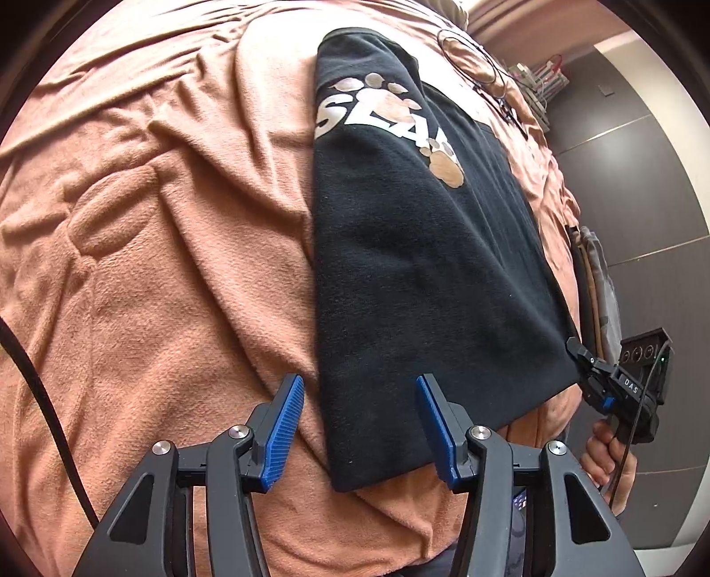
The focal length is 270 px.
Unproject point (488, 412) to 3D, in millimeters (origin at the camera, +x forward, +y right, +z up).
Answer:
(151, 84, -66)

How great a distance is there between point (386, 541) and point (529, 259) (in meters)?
0.267

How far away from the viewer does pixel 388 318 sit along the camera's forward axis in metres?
0.132

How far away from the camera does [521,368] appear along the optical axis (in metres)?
0.170

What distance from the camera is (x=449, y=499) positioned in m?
0.159

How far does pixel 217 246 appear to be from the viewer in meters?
0.115

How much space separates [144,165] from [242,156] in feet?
0.188

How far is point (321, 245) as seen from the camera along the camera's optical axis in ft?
0.435

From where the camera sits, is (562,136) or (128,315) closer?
(128,315)

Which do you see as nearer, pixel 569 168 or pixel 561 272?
pixel 561 272

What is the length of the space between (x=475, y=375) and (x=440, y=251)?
0.076 metres

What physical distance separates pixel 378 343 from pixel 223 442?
0.270 ft

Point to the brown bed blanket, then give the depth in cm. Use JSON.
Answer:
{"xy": [155, 248], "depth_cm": 10.1}

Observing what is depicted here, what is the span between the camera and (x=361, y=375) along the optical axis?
0.125 meters

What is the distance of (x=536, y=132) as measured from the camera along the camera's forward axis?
497 millimetres

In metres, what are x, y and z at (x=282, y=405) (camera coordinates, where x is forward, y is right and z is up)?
(0.092, -0.027, -0.035)

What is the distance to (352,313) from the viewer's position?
0.421 ft

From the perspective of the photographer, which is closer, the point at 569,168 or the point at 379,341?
the point at 379,341
